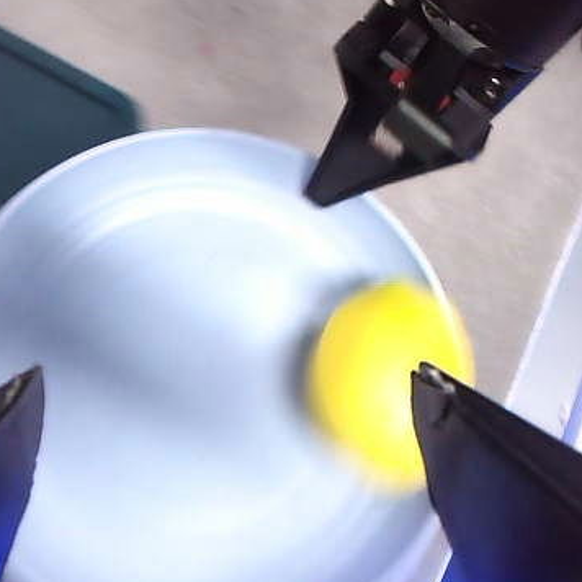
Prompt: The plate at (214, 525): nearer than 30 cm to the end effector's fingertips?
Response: yes

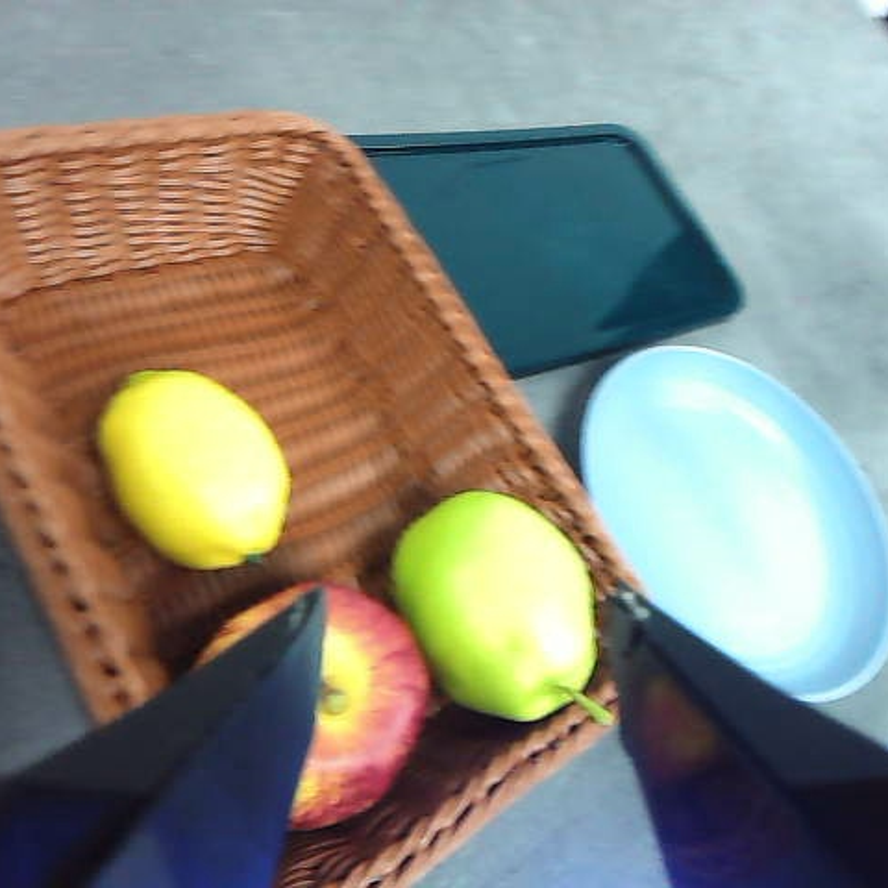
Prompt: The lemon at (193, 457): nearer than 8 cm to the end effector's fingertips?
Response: no

